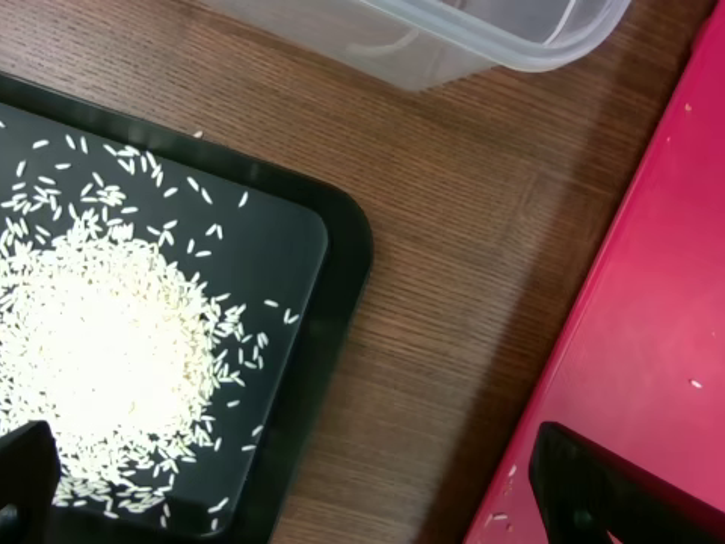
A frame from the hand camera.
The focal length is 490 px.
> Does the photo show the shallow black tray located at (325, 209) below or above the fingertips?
above
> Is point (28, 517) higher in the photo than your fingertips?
no
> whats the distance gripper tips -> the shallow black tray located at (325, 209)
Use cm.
~13.1 cm
